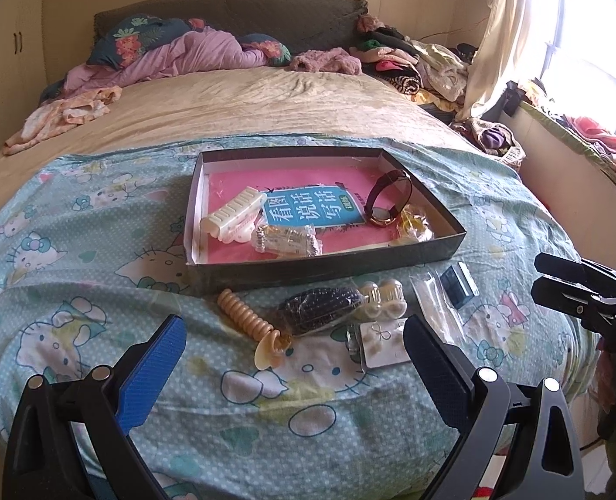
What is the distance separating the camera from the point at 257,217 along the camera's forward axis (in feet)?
1.00

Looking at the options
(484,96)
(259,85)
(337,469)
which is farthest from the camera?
(484,96)

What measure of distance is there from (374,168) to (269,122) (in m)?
0.29

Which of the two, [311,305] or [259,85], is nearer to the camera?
[311,305]

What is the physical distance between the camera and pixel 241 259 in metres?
0.26

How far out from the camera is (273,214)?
1.031ft

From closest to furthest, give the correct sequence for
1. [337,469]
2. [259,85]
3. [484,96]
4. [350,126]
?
1. [337,469]
2. [350,126]
3. [259,85]
4. [484,96]

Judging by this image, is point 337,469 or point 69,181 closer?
point 337,469

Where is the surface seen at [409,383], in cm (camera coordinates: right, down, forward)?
(8.7, 11.3, 19.7)

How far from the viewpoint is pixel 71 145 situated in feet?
1.49

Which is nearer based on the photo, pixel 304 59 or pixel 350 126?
pixel 350 126

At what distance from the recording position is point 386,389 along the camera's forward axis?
0.19 m

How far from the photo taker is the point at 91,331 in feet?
0.58

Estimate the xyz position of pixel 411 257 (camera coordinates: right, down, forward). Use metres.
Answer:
(0.112, 0.008, 0.274)

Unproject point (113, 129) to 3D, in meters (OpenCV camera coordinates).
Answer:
(-0.504, -0.316, 0.511)

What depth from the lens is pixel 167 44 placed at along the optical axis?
959 millimetres

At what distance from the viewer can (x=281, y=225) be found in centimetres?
27.5

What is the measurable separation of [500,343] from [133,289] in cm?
37.6

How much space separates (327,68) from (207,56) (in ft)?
2.21

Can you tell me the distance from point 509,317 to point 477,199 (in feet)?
0.76

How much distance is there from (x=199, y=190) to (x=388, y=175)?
235mm

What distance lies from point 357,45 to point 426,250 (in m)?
2.06

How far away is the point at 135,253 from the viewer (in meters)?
0.25
